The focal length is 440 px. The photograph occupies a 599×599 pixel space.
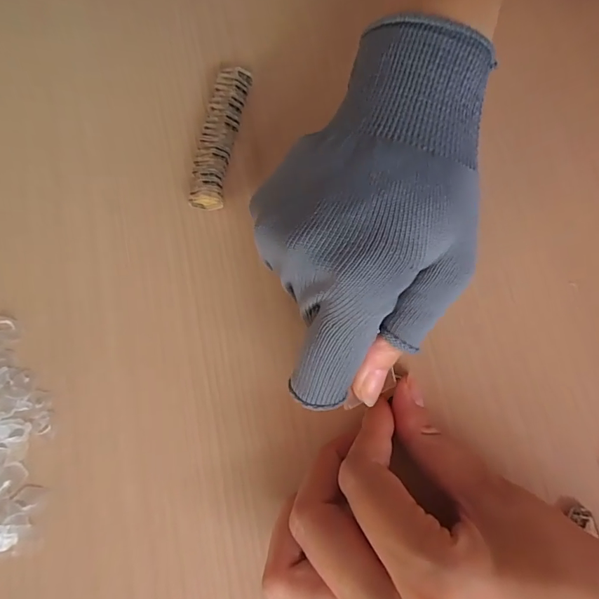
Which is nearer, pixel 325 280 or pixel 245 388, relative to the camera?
pixel 325 280

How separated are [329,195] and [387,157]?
0.95 inches

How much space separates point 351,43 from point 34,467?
26.6 cm

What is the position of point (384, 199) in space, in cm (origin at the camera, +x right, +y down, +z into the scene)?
(2.9, -3.4, 14.6)

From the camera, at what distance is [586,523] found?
166mm

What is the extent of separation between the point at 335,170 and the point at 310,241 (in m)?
0.03

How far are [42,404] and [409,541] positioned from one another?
167 mm

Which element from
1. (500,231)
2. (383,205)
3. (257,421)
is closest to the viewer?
(383,205)

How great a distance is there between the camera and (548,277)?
0.21 meters

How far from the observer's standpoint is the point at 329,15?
25.5 cm

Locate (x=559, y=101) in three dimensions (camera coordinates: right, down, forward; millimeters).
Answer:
(147, -111, 237)

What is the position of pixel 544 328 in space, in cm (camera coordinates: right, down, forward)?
(11.4, 1.3, 19.6)

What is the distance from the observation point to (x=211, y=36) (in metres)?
0.26

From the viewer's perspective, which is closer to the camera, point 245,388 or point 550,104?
point 245,388

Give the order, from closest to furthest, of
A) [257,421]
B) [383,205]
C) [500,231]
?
1. [383,205]
2. [257,421]
3. [500,231]

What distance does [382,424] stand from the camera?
0.17 metres

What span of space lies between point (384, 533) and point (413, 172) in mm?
115

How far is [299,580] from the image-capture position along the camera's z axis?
0.15 meters

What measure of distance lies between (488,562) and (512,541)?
0.054ft

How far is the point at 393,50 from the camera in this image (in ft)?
0.53

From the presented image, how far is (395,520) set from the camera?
13.0 centimetres

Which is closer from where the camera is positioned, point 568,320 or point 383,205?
point 383,205

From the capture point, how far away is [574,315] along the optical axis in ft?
0.64
